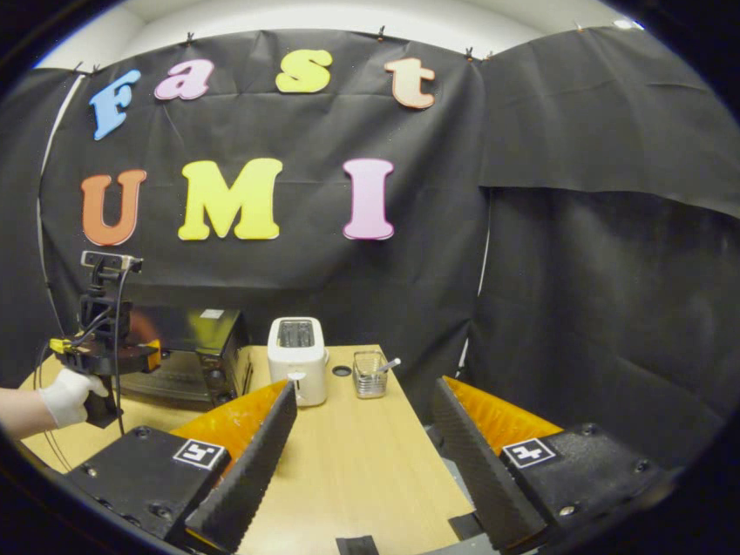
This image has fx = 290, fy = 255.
[INFO] the oven located at (189, 348) distance to camera: 17.7 inches
[INFO] pixel (320, 273) depth value: 35.7 inches
[INFO] spatial distance the wooden table located at (351, 470) to the oven located at (189, 348): 16.4 inches
[INFO] far object pixel (162, 300) vs the wooden table located at (351, 470): pixel (162, 300)
[INFO] more distant of pixel (281, 362) / pixel (397, 78): pixel (397, 78)
[INFO] true distance pixel (320, 273) to pixel (295, 221): 8.3 inches
[INFO] farther target (pixel (305, 164), pixel (439, 367)): pixel (439, 367)
